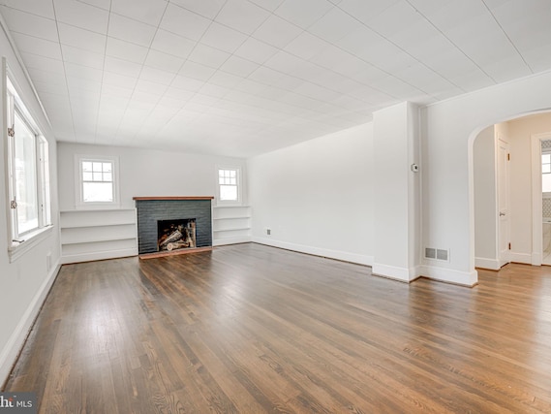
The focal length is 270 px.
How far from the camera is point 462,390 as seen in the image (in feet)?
5.32

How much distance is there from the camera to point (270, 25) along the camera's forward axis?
2.10 m

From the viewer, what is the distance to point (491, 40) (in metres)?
2.31

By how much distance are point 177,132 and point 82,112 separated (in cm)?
149

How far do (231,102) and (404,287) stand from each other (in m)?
3.41

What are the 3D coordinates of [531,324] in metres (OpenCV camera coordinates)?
(2.37, 1.08, 2.47)

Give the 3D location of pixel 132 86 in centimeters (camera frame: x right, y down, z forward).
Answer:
(-164, -138, 312)

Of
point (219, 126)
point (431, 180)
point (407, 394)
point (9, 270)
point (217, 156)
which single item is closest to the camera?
point (407, 394)

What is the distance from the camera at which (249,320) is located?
270 cm

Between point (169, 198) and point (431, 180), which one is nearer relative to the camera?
point (431, 180)

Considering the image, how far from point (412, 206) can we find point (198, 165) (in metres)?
5.45

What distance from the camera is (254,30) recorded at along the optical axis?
2154 mm

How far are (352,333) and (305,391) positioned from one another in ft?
2.92

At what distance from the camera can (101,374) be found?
6.15ft

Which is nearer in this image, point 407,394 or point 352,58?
point 407,394

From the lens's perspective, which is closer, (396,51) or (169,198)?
(396,51)

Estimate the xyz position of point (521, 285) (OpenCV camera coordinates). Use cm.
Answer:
(328, 105, 356)

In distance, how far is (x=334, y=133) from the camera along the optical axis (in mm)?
5410

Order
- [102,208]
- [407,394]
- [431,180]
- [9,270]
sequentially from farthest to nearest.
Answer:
[102,208]
[431,180]
[9,270]
[407,394]

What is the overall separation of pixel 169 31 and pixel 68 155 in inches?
198

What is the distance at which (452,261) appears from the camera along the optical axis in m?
3.73

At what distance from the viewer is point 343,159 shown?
526cm

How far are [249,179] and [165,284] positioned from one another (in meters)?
4.67
